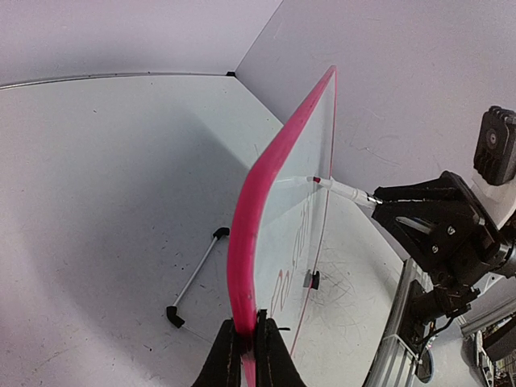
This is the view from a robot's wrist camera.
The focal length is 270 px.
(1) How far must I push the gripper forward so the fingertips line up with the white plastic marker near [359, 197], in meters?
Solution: 0.105 meters
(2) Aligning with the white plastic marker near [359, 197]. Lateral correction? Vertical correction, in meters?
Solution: 0.077 meters right, 0.000 meters up
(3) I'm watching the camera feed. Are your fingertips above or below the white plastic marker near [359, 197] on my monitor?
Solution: below
